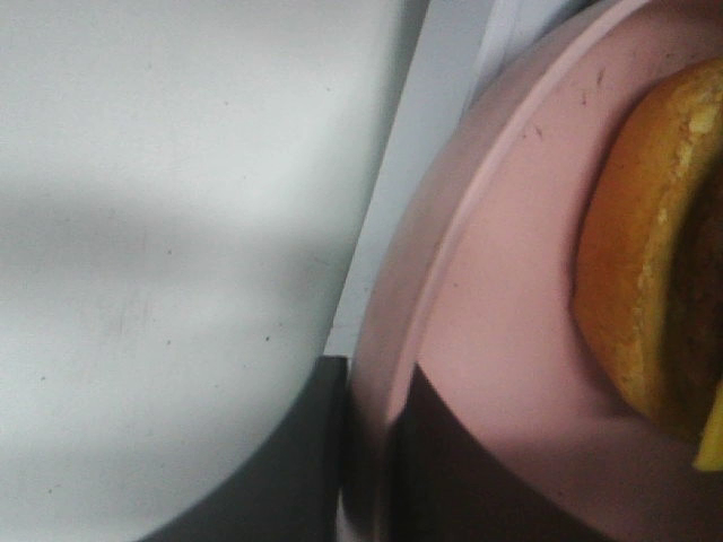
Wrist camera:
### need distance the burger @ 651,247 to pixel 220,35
4.8 in

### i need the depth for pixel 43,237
5.4 in

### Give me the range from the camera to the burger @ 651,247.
5.4 in

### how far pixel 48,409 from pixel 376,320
4.0 in

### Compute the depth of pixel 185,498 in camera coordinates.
6.9 in

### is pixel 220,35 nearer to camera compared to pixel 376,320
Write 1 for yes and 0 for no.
0

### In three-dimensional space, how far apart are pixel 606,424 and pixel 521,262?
2.4 in

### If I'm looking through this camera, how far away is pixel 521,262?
5.8 in

